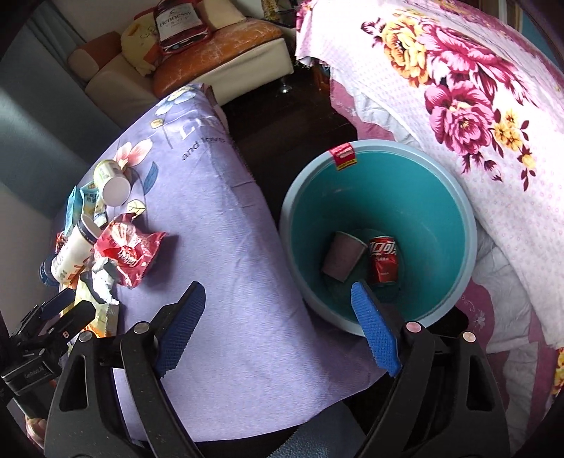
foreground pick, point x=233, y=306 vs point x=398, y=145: Point x=233, y=306
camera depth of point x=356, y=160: 27.1 centimeters
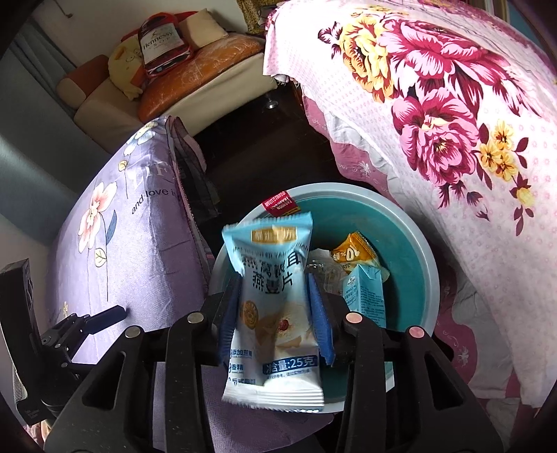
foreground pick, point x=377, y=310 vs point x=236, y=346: Point x=236, y=346
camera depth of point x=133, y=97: 84.7 centimeters
